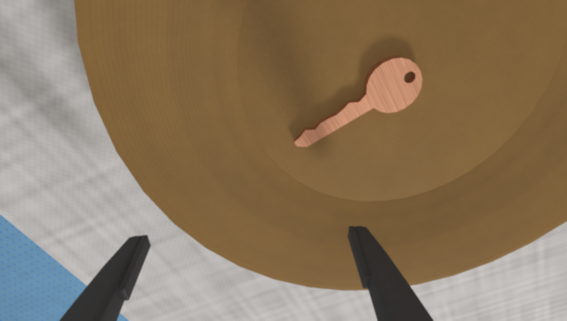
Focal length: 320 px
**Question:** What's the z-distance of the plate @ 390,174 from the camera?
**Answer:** 13.4cm

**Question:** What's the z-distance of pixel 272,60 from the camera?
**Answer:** 10.7cm

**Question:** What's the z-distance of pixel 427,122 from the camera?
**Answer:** 12.3cm

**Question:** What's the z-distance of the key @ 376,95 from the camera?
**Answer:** 11.2cm

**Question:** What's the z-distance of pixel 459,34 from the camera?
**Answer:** 10.7cm

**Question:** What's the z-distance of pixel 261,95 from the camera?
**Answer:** 11.3cm

